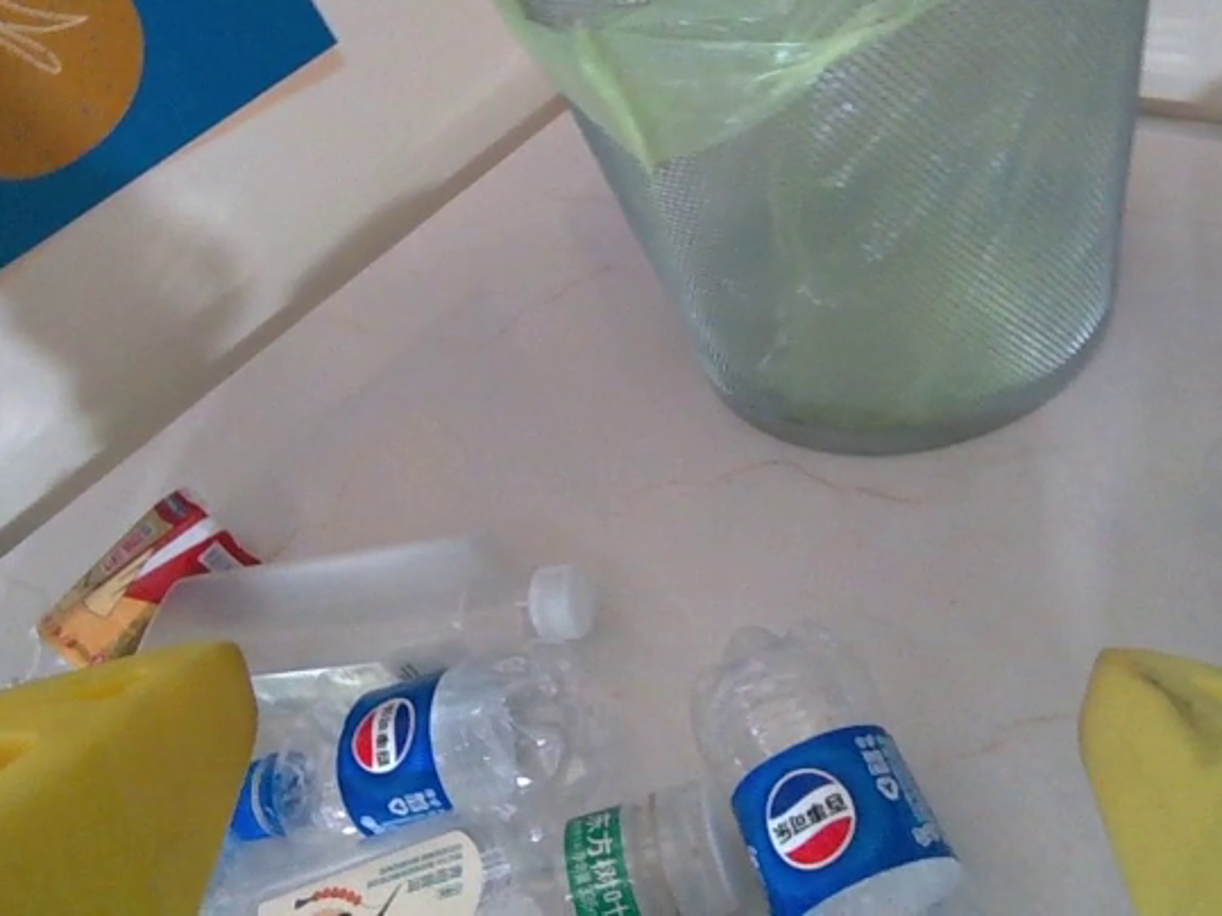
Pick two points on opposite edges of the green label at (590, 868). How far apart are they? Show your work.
Physical size ≈ 1.8 cm
Opposite edges: (567, 873), (625, 861)
Apparent size = √((625 − 567)² + (873 − 861)²) = 59 px
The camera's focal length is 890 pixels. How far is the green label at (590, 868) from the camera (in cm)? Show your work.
Depth = focal length × physical size / apparent size = 890 × 1.8 / 59 = 27.2 cm
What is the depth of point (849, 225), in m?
0.302
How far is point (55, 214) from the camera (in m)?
0.589
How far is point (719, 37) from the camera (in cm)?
24.8
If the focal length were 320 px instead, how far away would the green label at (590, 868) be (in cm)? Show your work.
Depth = focal length × physical size / apparent size = 320 × 1.8 / 59 = 9.8 cm
